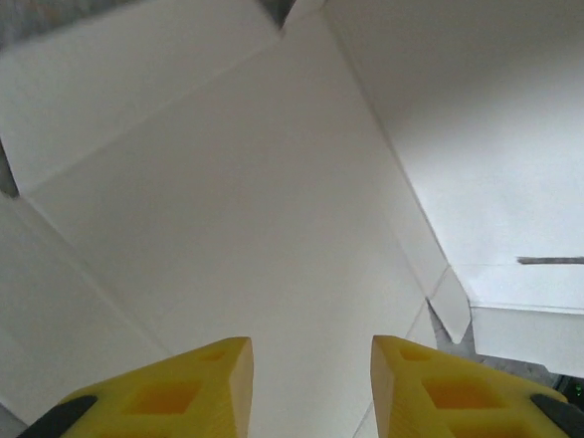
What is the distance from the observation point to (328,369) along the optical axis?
0.203m

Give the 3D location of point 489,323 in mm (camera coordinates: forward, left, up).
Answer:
(301, -155, -82)

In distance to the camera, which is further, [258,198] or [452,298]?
[452,298]

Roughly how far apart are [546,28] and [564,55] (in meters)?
0.014

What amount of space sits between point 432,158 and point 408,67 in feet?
0.194

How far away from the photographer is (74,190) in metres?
0.133

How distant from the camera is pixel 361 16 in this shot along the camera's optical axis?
21.1 centimetres

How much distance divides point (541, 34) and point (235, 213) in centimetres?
15.6

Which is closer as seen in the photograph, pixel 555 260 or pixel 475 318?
pixel 555 260

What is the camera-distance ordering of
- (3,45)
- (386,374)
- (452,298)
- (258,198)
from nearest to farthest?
(386,374)
(3,45)
(258,198)
(452,298)

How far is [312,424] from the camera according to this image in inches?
7.60

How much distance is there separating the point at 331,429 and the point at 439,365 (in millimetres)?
151

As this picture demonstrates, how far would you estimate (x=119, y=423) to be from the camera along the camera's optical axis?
0.059 m

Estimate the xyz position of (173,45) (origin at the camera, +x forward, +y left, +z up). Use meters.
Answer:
(0.160, 0.049, 0.071)

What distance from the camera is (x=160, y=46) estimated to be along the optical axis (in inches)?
6.15

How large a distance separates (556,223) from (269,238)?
6.53 inches

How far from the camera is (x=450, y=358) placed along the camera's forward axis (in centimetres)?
7.6

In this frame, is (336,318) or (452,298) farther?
(452,298)

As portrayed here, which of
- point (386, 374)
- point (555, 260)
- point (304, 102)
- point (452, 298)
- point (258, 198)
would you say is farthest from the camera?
point (452, 298)

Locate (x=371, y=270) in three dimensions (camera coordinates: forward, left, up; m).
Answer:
(0.230, -0.047, -0.030)

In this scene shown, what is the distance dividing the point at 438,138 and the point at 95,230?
18.7cm

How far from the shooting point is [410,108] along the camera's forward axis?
0.227m

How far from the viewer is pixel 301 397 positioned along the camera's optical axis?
0.190 meters
